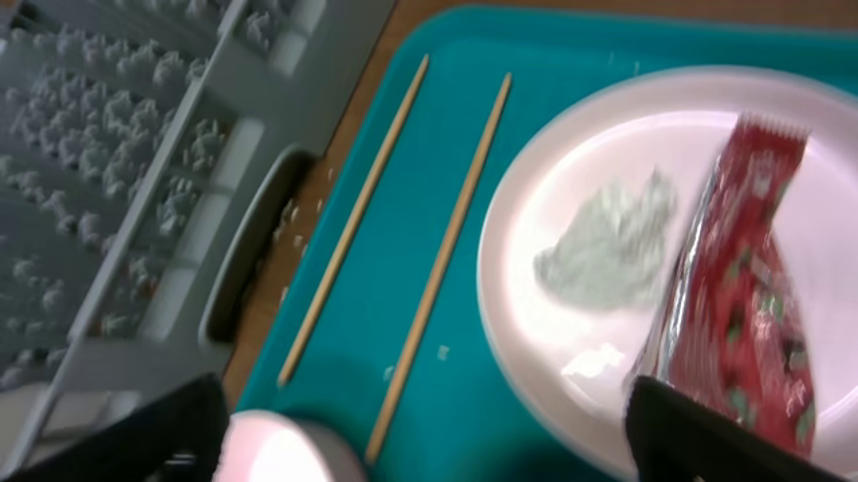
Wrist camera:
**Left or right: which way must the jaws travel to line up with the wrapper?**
right

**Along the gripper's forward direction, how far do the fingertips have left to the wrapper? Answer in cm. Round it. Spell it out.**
seven centimetres

